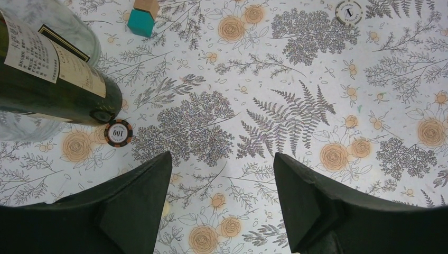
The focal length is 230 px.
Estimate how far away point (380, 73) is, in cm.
33.1
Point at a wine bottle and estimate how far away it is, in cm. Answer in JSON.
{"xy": [53, 87], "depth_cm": 19.3}
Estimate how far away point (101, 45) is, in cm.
33.3
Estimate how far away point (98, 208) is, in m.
0.063
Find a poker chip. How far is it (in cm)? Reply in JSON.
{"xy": [119, 128], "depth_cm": 31.9}
